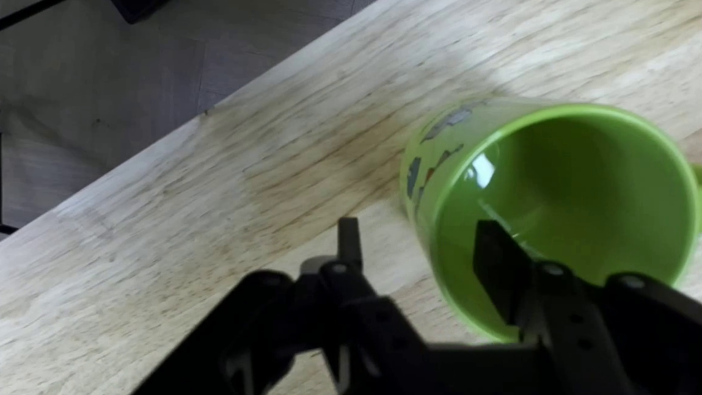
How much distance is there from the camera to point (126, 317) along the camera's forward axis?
10.13 inches

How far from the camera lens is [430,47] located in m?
0.220

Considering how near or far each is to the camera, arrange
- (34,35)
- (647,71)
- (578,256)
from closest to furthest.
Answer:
(578,256)
(647,71)
(34,35)

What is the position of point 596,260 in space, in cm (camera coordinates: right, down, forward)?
(10.0, 2.6, 18.7)

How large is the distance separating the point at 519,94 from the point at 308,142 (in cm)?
10.9

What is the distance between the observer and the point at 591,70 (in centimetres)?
22.4

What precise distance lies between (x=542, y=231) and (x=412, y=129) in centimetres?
8.2

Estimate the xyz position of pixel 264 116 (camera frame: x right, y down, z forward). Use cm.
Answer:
(-4.4, -4.2, 22.8)

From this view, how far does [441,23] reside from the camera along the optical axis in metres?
0.217

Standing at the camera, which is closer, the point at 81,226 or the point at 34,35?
the point at 81,226

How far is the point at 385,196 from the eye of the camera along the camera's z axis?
24.0 centimetres

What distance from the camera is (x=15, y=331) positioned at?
258mm

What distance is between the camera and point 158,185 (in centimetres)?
23.7

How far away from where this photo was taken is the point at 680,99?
0.229 m

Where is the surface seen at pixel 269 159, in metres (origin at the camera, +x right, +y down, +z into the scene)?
(-0.043, -0.020, 0.234)

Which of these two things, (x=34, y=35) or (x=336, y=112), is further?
(x=34, y=35)

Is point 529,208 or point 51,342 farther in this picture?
point 51,342

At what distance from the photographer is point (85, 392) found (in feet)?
0.886

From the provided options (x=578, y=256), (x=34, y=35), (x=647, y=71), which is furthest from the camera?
(x=34, y=35)

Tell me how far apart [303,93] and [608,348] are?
175 millimetres

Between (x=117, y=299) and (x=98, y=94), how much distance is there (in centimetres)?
78.6

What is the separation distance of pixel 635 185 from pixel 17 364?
335 mm

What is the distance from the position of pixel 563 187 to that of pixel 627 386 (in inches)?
5.88
